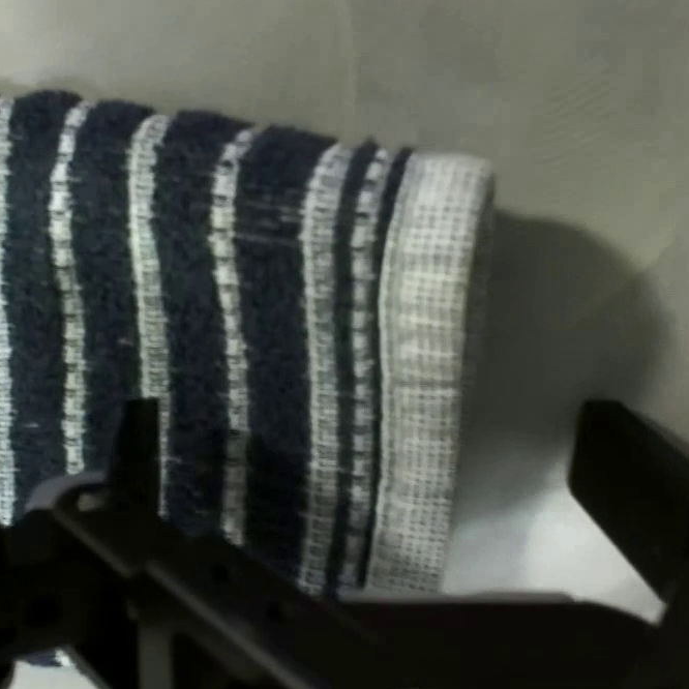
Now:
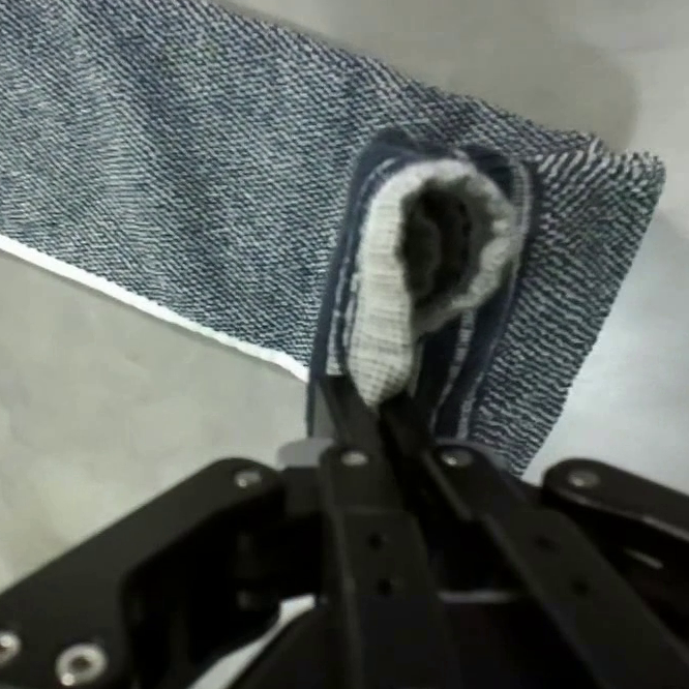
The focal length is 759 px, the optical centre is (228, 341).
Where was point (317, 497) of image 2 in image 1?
on the gripper
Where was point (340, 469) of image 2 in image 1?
on the gripper
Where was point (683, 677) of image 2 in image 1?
on the gripper
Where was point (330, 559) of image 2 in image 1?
on the gripper
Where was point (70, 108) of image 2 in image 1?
out of view
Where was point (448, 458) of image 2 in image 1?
on the gripper
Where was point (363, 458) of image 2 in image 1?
on the gripper
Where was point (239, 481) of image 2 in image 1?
on the gripper
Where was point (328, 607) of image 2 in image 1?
on the gripper
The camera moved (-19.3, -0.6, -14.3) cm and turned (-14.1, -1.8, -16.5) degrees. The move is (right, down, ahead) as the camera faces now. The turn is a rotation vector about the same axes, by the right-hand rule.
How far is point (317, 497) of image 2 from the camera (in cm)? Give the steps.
In image 1: it moves with the camera, so can't triangulate
Depth by eye ≈ 12.3 cm
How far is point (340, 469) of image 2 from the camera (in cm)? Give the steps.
In image 1: it moves with the camera, so can't triangulate
Depth by eye ≈ 12.5 cm
